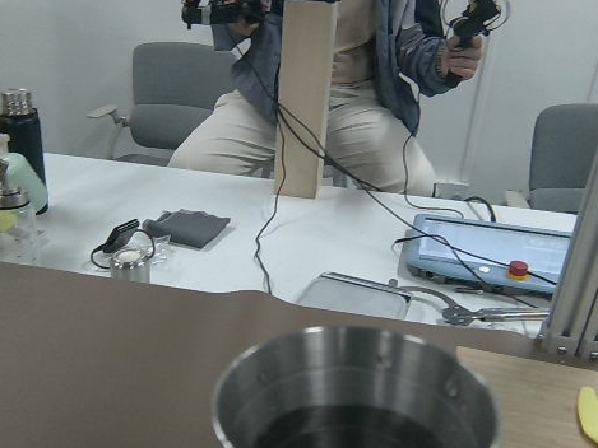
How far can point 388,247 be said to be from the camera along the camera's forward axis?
1.068 meters

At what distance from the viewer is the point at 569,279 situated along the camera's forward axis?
0.586 m

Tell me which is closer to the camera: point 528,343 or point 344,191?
point 528,343

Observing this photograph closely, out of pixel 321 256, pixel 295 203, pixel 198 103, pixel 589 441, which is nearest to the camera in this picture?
pixel 589 441

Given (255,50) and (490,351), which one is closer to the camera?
(490,351)

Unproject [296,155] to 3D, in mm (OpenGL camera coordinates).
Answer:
(-5, 141, -1226)

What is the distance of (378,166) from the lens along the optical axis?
56.89 inches

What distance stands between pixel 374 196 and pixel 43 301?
2.605 feet

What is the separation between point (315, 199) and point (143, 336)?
702 millimetres

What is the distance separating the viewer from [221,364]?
573 mm

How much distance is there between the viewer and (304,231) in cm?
111.5

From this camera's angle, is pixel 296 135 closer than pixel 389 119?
Yes

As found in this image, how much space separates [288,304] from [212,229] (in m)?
0.413

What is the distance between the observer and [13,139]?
1.014m

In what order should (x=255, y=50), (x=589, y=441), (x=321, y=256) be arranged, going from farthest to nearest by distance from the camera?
(x=255, y=50)
(x=321, y=256)
(x=589, y=441)

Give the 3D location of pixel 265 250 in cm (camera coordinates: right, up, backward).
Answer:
(-5.8, -4.5, -102.8)

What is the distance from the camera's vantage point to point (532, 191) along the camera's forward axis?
1780 millimetres

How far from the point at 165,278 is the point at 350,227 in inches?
15.17

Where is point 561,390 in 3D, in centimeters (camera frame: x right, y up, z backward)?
(24.0, -15.2, -54.2)

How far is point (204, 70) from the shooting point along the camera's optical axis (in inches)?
91.15

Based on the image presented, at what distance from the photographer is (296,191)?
1258 mm

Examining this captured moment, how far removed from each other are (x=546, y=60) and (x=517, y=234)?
4.919 feet

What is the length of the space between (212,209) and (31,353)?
2.069 ft
